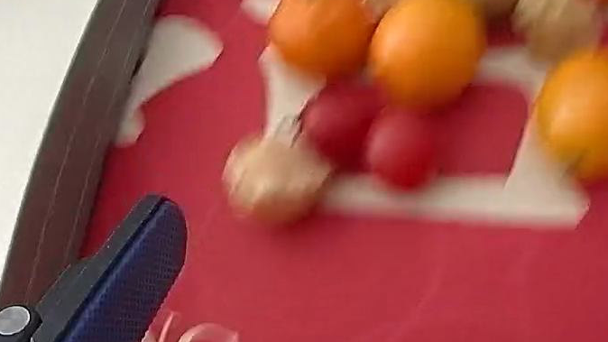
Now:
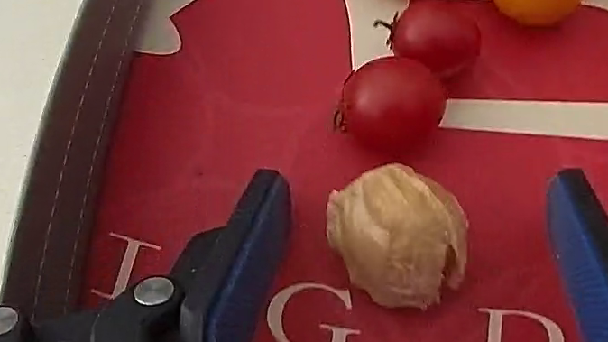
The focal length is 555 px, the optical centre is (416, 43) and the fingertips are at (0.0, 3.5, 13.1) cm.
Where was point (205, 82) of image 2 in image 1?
[158, 166]
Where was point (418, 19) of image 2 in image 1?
[317, 109]
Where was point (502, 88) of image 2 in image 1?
[392, 170]
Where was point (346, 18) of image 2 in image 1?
[266, 107]
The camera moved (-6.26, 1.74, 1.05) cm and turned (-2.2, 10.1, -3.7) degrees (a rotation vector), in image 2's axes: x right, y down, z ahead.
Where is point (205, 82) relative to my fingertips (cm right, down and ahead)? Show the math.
Match in image 1: (158, 166)
Lens distortion: too large to triangulate
Estimated depth ≈ 14.6 cm
Right of the camera ≈ -5.9 cm
Down from the camera ≈ 1.1 cm
Offset = (right, down, depth) - fingertips = (-5.9, 1.1, 14.6) - (0.0, 3.5, 13.1) = (-5.9, -2.4, 1.5) cm
Between the fingers? no
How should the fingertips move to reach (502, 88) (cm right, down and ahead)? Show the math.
Match in image 1: (392, 170)
Lens distortion: small
Corrected for the turn = (392, 170) rotated by (2.2, -10.1, 3.7) degrees = (285, 146)
Parallax in x = 285 - 502 = -217 px
Pixels from centre = 285 - 416 = -131 px
Depth = (focal length * move right - pixels from centre * move ahead) / parallax = (555 * (-6.26) - (-131) * 1.05) / (-217) = (-3474.3 - (-137.55)) / (-217) = -3336.75 / (-217) = 15.4 cm
Right of the camera = (x - centre x) * depth / focal length = (502 - 416) * 15.4 / 555 = 2.4 cm
Down from the camera = (y - centre y) * depth / focal length = (88 - 43) * 15.4 / 555 = 1.2 cm
Offset = (right, down, depth) - fingertips = (2.4, 1.2, 15.4) - (0.0, 3.5, 13.1) = (2.4, -2.3, 2.3) cm
Between the fingers? no
